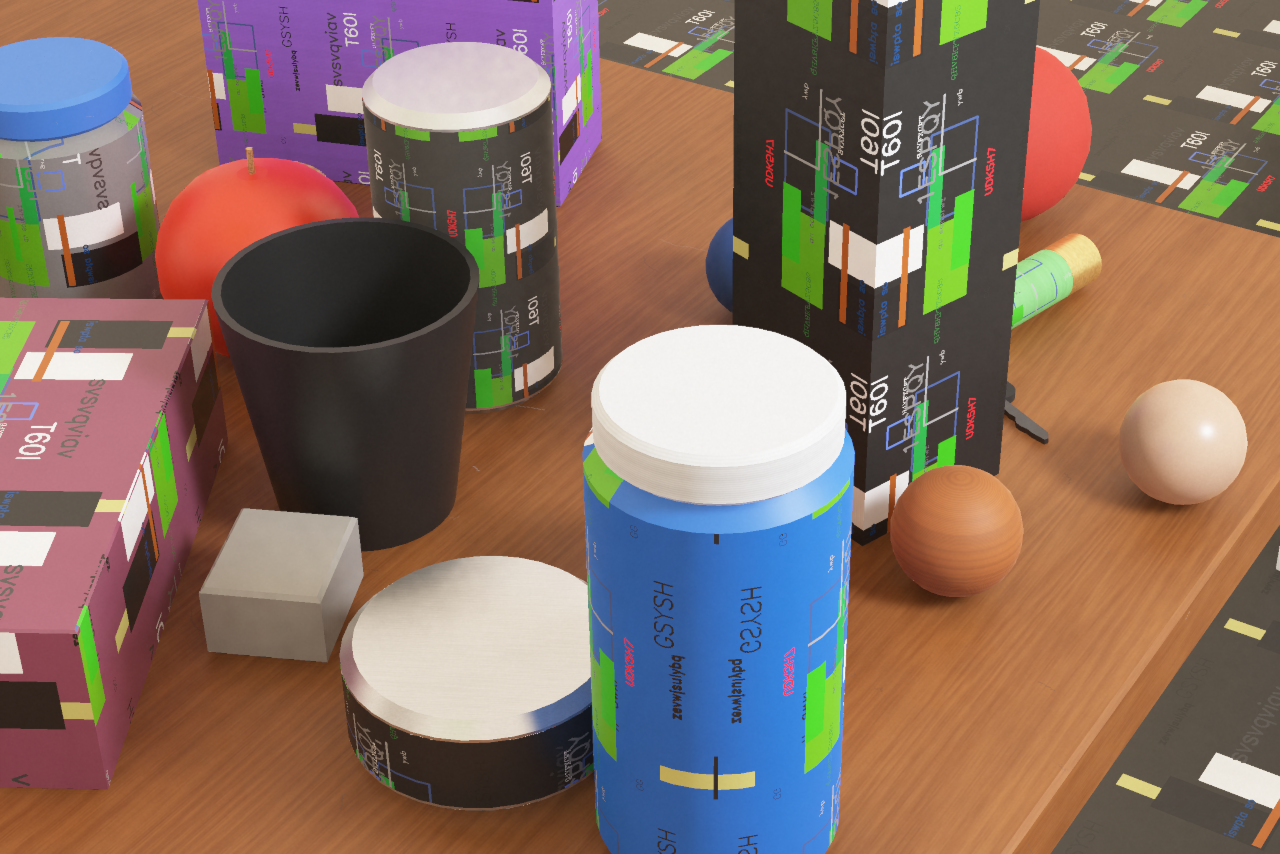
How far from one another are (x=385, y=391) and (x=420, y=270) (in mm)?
71

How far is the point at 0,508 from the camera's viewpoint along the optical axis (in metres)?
0.693

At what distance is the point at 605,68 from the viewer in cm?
108.5

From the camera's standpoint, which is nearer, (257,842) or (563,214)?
(257,842)

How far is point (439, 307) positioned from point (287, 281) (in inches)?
2.08

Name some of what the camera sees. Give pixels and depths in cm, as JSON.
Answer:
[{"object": "can", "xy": [479, 192], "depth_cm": 78.7}]

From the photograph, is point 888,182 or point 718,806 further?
point 888,182

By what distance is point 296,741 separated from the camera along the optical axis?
69.4 cm

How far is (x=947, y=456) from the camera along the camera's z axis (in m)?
0.779

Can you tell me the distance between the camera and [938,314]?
29.15 inches

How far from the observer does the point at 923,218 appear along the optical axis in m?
0.714

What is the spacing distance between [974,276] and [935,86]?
79mm

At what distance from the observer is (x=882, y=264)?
0.711 meters

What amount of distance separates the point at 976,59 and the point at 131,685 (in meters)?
0.322

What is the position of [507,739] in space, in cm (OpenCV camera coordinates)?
(-3.8, 8.9, 64.9)

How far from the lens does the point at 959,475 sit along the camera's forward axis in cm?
73.0

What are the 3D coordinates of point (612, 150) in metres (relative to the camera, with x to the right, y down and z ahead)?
(-0.012, -0.123, 1.015)

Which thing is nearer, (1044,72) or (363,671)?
(363,671)
